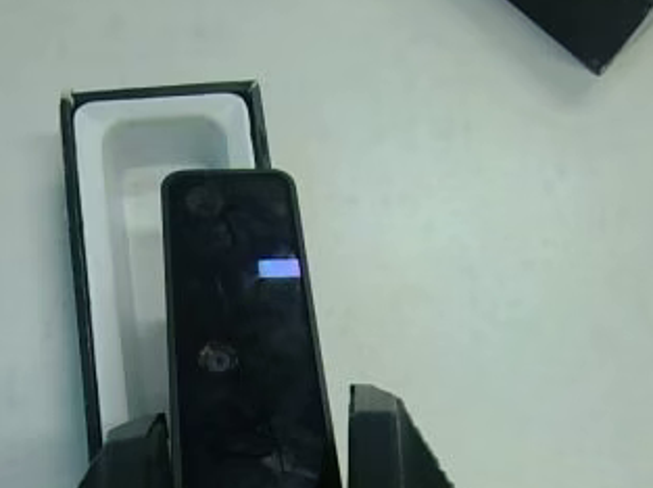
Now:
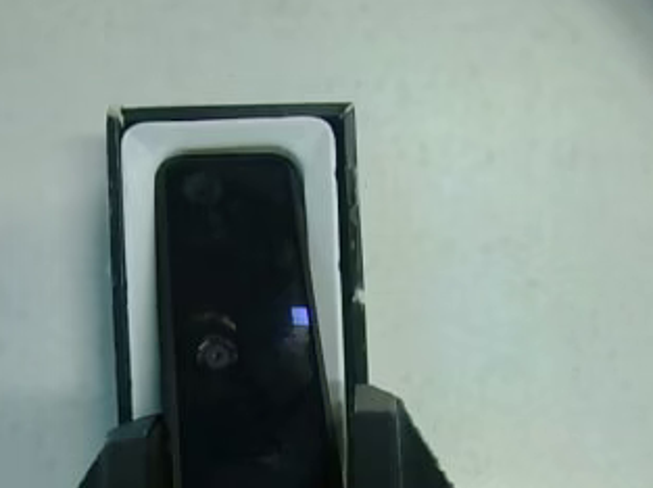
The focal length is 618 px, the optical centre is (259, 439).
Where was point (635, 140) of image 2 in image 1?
[498, 111]
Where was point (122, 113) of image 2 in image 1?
[72, 96]
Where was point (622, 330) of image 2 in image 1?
[509, 258]
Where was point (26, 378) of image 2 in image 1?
[1, 329]
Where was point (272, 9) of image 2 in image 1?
[194, 34]
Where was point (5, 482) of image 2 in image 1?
out of view
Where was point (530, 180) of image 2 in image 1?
[417, 146]
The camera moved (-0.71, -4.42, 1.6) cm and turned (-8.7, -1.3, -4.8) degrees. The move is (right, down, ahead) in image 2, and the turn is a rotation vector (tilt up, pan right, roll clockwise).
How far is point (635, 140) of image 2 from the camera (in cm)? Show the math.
Same point in image 1: (498, 111)
Lens distortion: small
With the camera's turn undone = (498, 111) rotated by (8.7, 1.3, 4.8) degrees = (573, 0)
Parallax in y = 0 - 140 = -140 px
Pixels from centre = 0 - 439 = -439 px
Depth = (focal length * move down - pixels from centre * move ahead) / parallax = (618 * (-4.42) - (-439) * 1.6) / (-140) = (-2731.56 - (-702.4)) / (-140) = -2029.16 / (-140) = 14.5 cm
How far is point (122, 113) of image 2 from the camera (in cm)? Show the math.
Same point in image 1: (72, 96)
Lens distortion: small
With the camera's turn undone = (72, 96) rotated by (8.7, 1.3, 4.8) degrees = (104, -52)
Parallax in y = -52 - 113 = -165 px
Pixels from centre = -52 - 439 = -491 px
Depth = (focal length * move down - pixels from centre * move ahead) / parallax = (618 * (-4.42) - (-491) * 1.6) / (-165) = (-2731.56 - (-785.6)) / (-165) = -1945.96 / (-165) = 11.8 cm
